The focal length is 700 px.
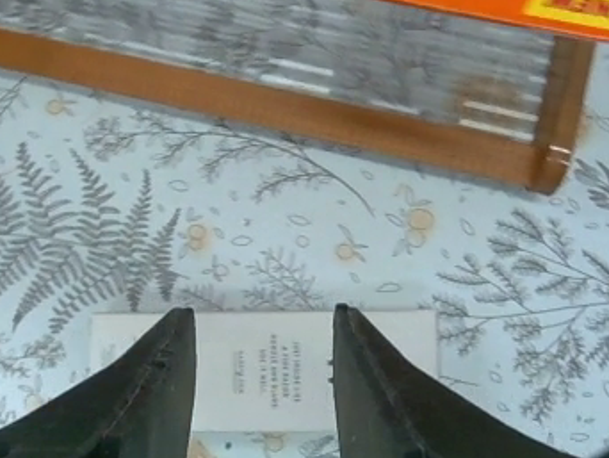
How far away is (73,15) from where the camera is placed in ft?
1.256

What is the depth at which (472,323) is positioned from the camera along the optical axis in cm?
35.9

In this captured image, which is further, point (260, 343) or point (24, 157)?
point (24, 157)

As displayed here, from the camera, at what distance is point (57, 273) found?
369 millimetres

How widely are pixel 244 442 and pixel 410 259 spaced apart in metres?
0.127

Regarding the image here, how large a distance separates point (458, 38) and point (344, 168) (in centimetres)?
9.1

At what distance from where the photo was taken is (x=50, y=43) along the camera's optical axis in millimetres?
357

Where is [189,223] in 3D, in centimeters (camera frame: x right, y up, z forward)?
(-6.1, 0.3, 36.9)

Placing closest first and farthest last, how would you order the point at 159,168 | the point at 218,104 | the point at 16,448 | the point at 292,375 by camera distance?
the point at 16,448, the point at 292,375, the point at 218,104, the point at 159,168

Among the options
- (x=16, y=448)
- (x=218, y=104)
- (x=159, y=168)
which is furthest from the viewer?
(x=159, y=168)

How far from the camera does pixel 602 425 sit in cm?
35.2

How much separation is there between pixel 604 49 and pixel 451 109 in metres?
0.086

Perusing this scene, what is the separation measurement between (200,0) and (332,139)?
11.3cm

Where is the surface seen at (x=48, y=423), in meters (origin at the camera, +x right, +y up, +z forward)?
(-0.031, -0.024, 0.083)

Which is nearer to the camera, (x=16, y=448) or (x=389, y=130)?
(x=16, y=448)

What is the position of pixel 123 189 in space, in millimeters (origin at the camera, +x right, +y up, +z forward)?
(-97, 21, 372)

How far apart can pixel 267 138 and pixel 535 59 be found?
145 millimetres

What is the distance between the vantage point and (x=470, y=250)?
36.3 cm

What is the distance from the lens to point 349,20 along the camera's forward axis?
37.6 cm

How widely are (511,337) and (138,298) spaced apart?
0.635ft

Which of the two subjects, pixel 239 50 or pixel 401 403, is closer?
pixel 401 403

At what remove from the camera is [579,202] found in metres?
0.364

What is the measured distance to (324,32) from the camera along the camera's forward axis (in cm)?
37.6
